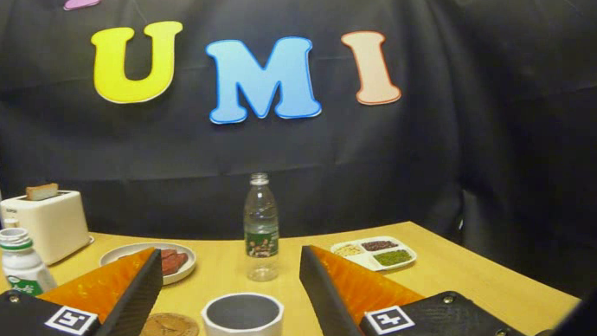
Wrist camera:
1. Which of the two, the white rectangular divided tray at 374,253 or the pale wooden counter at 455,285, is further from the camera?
The white rectangular divided tray
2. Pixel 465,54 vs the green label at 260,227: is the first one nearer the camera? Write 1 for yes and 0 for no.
0
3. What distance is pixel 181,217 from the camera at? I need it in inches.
30.8 in
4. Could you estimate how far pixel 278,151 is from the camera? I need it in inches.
32.6 in
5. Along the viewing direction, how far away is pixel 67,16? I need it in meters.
0.621 m
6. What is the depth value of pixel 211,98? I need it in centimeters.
77.7 cm
